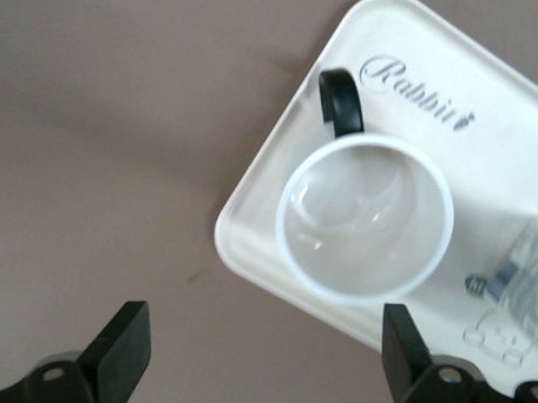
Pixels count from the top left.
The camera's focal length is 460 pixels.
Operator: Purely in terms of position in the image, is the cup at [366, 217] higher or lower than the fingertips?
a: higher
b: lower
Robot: a
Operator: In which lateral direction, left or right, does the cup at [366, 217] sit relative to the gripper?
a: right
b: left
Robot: a
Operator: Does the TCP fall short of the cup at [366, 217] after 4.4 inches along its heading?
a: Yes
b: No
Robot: a
